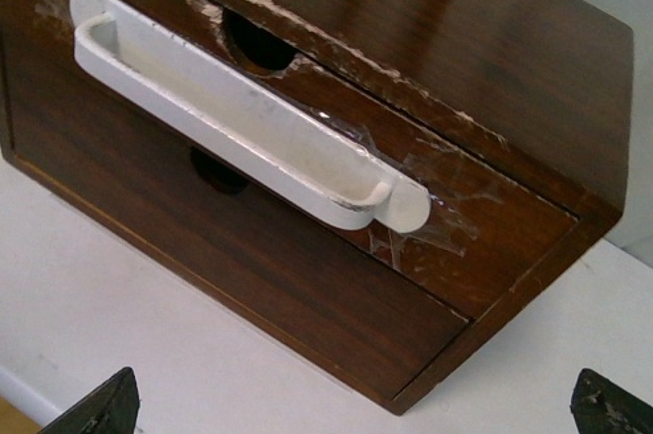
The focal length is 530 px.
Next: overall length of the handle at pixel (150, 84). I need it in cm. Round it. 19 cm
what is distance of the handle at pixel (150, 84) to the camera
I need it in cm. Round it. 24 cm
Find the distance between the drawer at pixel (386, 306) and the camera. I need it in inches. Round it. 12 in
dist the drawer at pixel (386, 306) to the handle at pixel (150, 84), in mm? 170 mm
